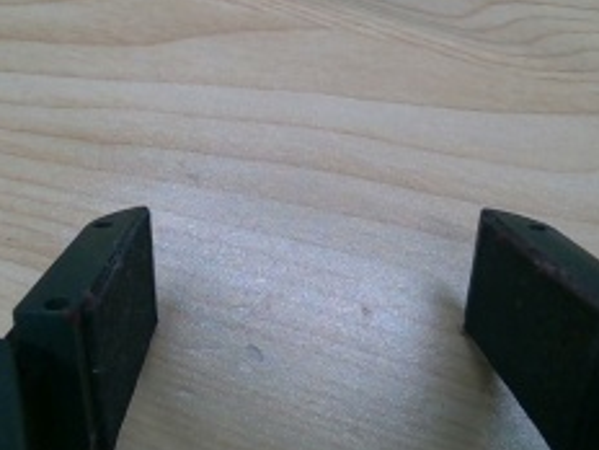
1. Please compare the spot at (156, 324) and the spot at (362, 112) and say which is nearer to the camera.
The spot at (156, 324) is closer to the camera.
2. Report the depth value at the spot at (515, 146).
About 12.9 cm from the camera.
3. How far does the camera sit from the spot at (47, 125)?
Looks like 12.6 cm.
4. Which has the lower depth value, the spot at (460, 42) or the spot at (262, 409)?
The spot at (262, 409) is the nearer one.
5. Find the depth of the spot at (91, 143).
I'd estimate 12.4 cm.
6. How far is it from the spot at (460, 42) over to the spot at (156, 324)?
Straight line: 10.2 cm.
